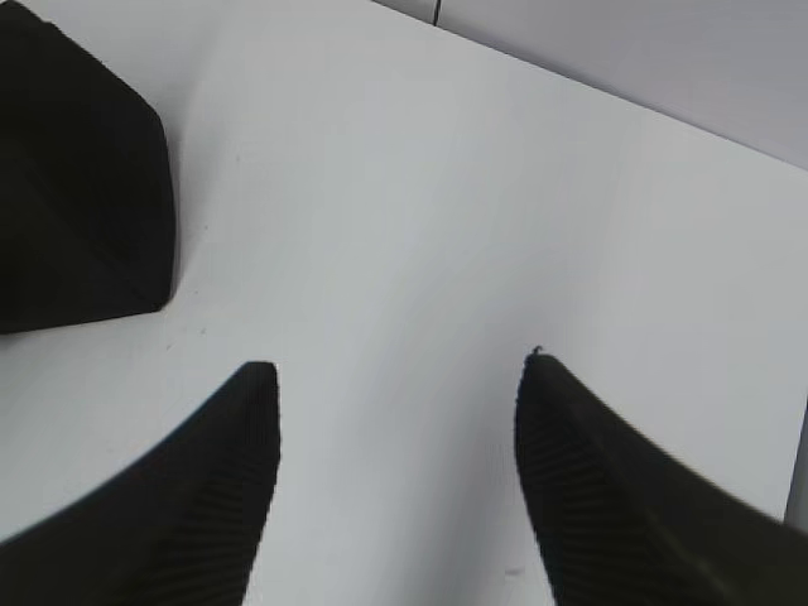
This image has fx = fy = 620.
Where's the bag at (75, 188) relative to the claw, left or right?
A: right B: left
B
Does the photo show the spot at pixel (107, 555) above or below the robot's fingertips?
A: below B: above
A
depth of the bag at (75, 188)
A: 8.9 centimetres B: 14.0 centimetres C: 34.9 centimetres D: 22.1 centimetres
C
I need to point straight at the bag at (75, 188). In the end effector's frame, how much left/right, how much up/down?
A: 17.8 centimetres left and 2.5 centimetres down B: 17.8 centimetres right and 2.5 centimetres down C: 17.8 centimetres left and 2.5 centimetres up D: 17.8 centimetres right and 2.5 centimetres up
A
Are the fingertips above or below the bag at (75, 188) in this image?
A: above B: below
B
